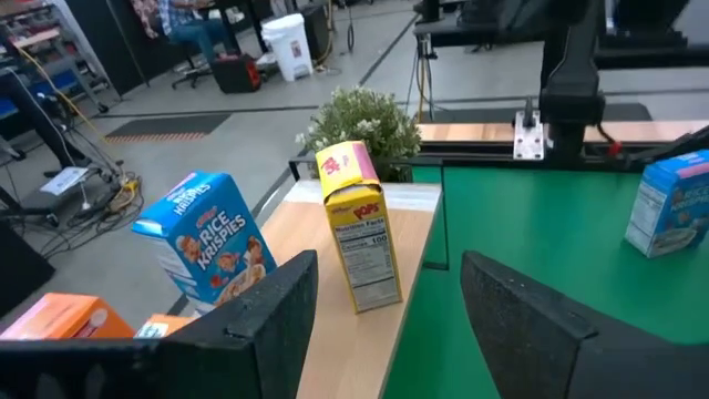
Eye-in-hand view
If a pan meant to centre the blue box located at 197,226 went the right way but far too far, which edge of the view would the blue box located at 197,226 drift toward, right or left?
right
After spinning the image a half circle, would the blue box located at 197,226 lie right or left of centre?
right
